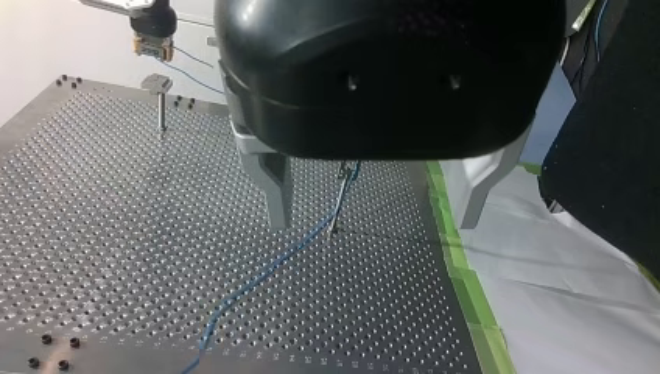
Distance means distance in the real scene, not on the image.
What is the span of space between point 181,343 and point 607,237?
2.862 feet

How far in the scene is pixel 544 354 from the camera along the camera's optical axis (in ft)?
2.238

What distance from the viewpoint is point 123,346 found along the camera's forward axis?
54.5 cm

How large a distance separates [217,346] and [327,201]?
366 mm

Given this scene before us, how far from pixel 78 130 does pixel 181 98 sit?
24.6 centimetres

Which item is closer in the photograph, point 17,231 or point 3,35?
point 17,231

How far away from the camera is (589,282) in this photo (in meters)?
0.856

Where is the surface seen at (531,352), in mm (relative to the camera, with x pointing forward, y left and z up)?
(680, -281, -216)

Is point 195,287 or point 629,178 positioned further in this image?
point 629,178

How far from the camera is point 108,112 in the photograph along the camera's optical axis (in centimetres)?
94.9

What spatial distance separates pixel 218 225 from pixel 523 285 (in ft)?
1.696

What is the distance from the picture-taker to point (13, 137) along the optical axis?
815 mm

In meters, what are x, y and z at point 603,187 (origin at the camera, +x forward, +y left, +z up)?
(0.996, -0.561, 0.030)

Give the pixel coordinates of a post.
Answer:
[340, 194]

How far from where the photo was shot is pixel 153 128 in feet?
3.081

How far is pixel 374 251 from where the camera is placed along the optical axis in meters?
0.781

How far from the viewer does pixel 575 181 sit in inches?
41.29

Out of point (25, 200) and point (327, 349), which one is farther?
point (25, 200)
